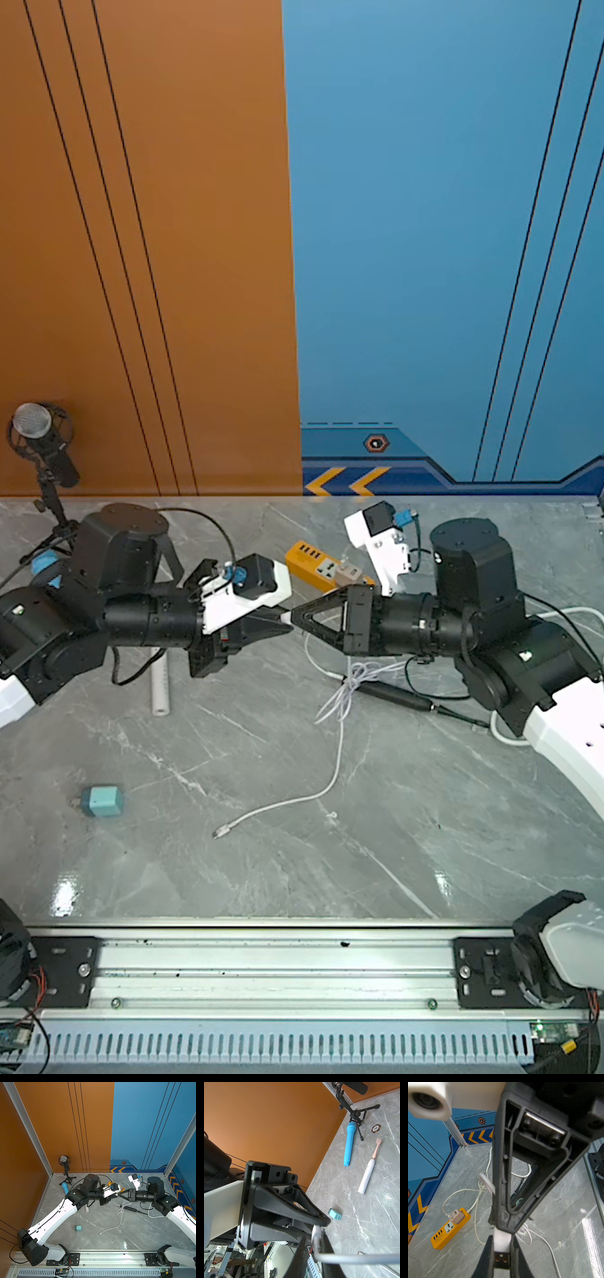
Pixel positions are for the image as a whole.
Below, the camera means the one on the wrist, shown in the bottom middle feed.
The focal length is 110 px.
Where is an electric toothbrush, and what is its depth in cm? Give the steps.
Pixel: (367, 1177)
Opposite edges: (360, 1193), (380, 1139)
Size in the image = √((380 - 360)² + (1193 - 1139)²) = 58 px
Physical size ≈ 21.6 cm
Distance = focal length × physical size / size in the image = 110 × 21.6 / 58 = 41.0 cm
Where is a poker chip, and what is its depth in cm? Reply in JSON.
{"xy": [375, 1128], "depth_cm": 49.5}
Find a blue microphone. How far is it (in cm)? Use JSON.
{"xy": [349, 1144], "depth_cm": 55.6}
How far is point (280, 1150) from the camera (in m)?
0.68
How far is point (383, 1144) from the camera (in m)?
0.44
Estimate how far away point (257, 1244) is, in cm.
13.3
